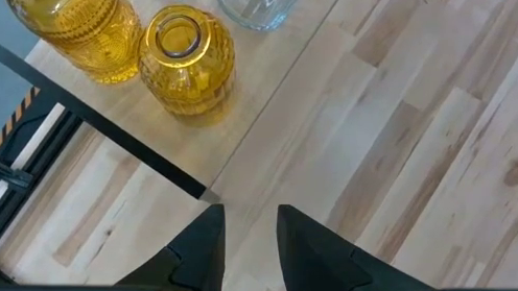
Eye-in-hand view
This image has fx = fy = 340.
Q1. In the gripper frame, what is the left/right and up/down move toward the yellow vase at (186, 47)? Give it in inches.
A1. The gripper should go 1.2 in to the left and 2.0 in up.

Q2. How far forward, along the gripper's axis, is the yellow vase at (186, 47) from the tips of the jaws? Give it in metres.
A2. About 0.097 m.

